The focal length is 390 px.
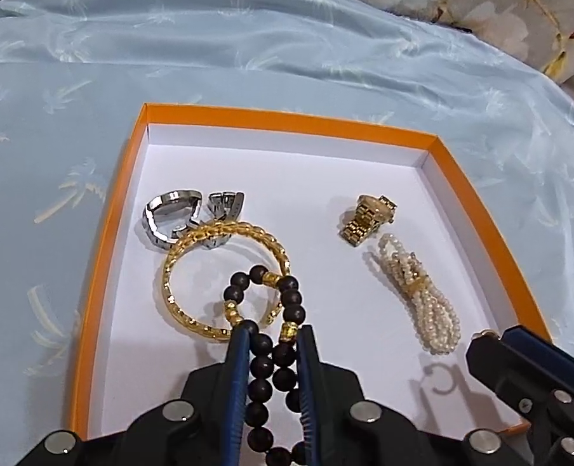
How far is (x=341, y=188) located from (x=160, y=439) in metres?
0.207

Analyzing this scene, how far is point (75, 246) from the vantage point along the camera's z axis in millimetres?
179

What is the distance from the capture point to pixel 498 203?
277 millimetres

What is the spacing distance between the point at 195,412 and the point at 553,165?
0.464 metres

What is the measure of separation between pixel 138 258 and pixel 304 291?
0.083 m

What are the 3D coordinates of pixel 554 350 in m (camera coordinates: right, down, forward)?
(0.109, 0.047, 0.127)

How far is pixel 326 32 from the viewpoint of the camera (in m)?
0.359

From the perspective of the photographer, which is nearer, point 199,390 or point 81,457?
point 81,457

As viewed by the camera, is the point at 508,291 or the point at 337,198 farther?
the point at 337,198

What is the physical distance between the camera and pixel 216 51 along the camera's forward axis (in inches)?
13.23

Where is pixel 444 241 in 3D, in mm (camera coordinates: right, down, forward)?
(101, 6, 236)

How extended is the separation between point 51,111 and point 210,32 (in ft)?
0.561

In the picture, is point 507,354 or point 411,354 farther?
point 411,354

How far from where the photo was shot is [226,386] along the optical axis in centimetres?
8.5

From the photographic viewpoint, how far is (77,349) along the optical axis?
14.3cm

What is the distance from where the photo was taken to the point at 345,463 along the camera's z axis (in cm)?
6.4

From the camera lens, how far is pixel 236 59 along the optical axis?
0.340 metres
